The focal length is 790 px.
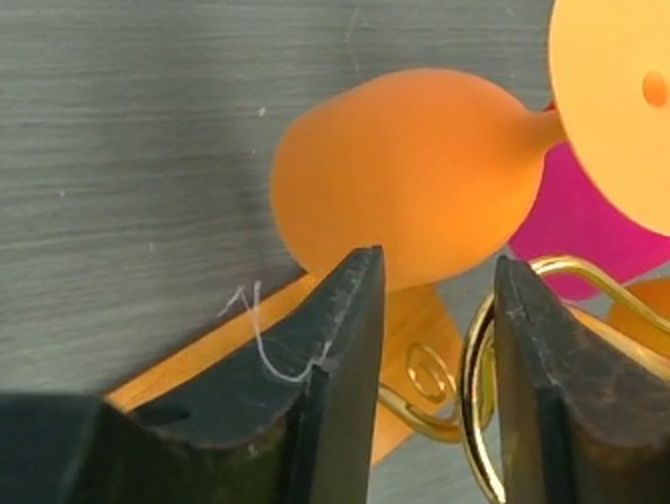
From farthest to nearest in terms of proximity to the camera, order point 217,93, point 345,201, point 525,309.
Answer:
point 217,93 → point 345,201 → point 525,309

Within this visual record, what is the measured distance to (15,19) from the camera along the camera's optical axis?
0.45 meters

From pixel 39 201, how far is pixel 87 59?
88 mm

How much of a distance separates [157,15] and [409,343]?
259 millimetres

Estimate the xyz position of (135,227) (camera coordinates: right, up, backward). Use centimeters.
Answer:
(-11.2, 1.5, -46.3)

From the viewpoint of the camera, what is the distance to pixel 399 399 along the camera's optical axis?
1.618 feet

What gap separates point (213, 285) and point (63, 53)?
0.16m

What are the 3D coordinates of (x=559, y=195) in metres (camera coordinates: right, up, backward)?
(0.100, 0.025, -0.342)

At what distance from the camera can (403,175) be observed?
25.3cm

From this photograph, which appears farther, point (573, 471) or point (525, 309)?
point (525, 309)

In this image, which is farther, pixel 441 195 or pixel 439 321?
pixel 439 321

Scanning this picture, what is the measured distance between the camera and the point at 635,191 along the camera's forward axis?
0.544ft

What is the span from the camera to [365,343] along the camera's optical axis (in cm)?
11.6

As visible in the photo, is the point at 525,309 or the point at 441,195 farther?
the point at 441,195

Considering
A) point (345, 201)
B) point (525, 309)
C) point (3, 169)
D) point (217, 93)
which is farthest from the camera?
point (217, 93)

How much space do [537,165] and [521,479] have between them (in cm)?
16.8

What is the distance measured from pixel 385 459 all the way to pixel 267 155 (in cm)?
20.7

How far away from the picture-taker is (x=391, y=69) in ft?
1.85

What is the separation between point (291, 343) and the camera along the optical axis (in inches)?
3.89

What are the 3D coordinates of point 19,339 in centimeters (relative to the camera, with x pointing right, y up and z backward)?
(-15.9, -4.3, -42.9)

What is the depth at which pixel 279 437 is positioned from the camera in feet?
0.21

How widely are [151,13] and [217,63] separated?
0.160 feet

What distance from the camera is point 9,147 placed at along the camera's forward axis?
441mm
